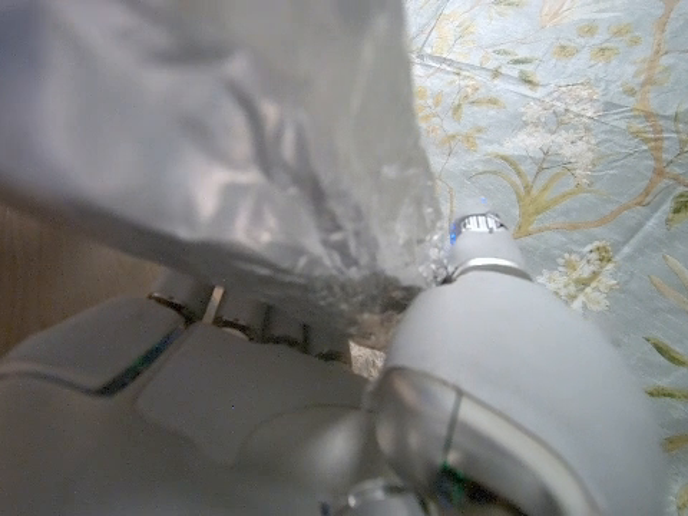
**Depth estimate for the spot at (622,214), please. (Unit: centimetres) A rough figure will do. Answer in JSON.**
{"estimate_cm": 44}

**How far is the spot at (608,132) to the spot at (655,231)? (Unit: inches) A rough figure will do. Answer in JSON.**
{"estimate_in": 5}

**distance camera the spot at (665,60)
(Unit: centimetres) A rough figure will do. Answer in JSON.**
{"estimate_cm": 49}

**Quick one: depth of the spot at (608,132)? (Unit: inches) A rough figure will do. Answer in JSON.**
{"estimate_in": 19}

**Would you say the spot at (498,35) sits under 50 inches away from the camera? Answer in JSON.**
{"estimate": true}

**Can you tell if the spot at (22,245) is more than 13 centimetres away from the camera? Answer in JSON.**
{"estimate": true}

